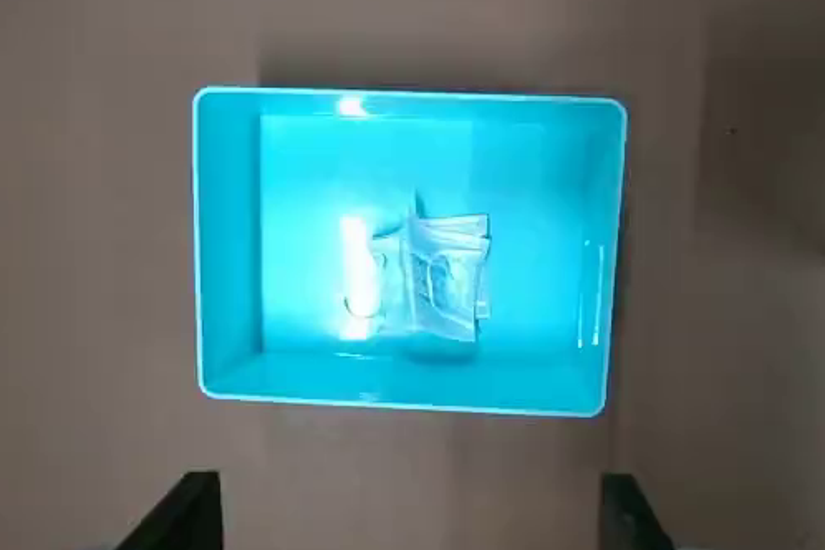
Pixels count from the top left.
| jaw tips to the smaller used mask at (443, 277) forward along the approach axis | 43 cm |
